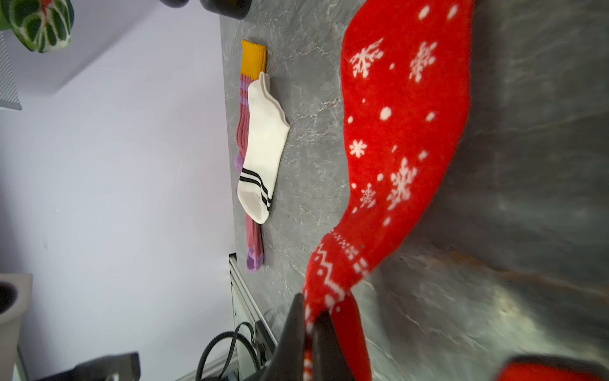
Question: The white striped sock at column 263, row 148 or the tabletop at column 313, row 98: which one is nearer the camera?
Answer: the tabletop

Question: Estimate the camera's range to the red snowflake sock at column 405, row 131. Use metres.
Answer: 0.101 m

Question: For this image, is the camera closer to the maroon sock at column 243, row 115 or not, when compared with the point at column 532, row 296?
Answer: no

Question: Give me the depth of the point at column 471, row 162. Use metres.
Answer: 0.091 m

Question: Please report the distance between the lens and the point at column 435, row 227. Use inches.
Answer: 4.2 in

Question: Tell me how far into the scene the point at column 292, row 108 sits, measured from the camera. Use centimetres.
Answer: 20.7 cm

